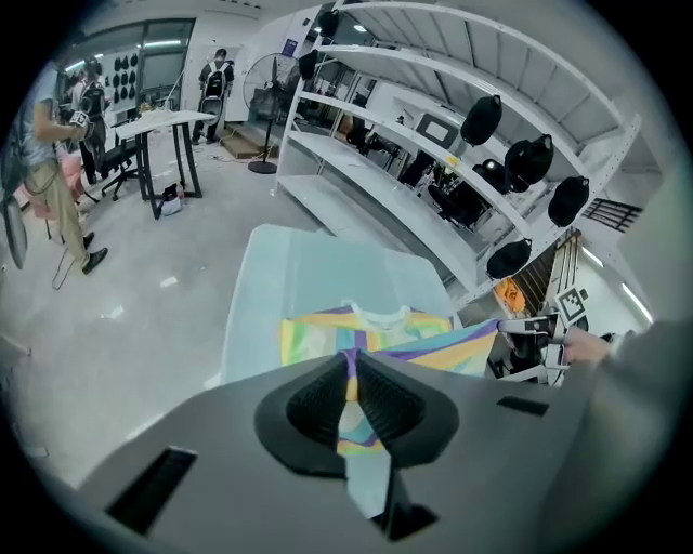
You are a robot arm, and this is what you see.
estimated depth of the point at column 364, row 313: 35 cm
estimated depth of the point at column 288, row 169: 211 cm
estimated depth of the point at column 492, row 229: 274 cm
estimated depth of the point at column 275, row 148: 211 cm
